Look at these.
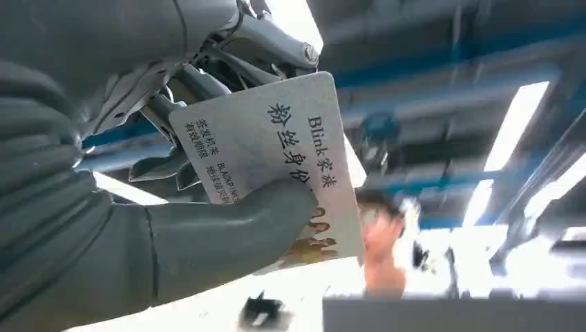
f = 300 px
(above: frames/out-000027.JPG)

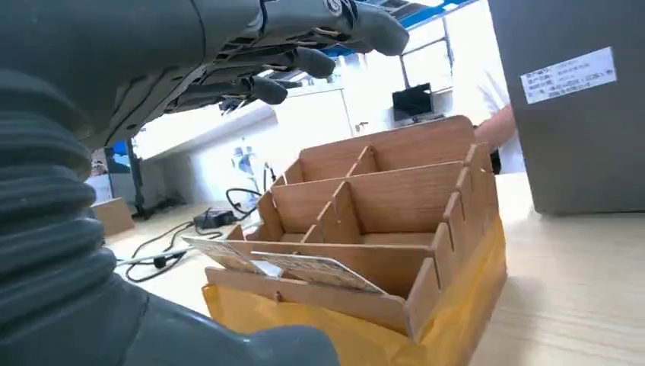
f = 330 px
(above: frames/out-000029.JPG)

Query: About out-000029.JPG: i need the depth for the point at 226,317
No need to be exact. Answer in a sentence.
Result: As far as I can tell, the point at 226,317 is 280 mm from the camera.
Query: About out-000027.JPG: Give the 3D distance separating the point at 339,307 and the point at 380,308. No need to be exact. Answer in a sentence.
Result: A straight line from the point at 339,307 to the point at 380,308 would be 44 mm long.
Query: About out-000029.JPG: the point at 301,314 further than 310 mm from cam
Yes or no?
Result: no
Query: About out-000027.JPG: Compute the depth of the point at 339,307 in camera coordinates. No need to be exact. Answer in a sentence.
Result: The distance between the lens and the point at 339,307 is 327 mm.
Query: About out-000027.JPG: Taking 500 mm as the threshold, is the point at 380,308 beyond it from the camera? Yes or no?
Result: no
